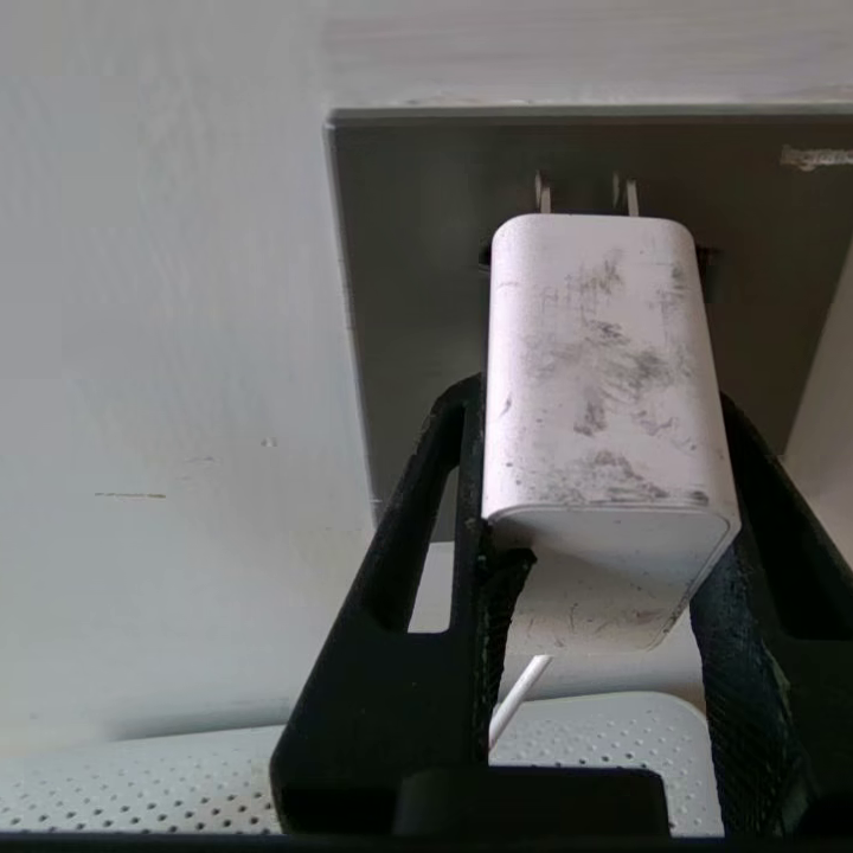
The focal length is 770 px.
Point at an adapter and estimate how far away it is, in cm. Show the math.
Location: (602, 380)
Opposite edges: (485, 448), (722, 409)
Apparent size = sqrt((722 - 485)**2 + (448 - 409)**2) = 240 px
Real size ~ 3.0 cm
Depth = focal length * real size / apparent size = 770 * 3.0 / 240 = 9.6 cm
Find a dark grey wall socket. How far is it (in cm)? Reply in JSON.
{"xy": [423, 238], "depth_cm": 12.6}
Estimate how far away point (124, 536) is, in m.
0.174
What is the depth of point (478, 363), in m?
0.142
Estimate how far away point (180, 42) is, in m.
0.114
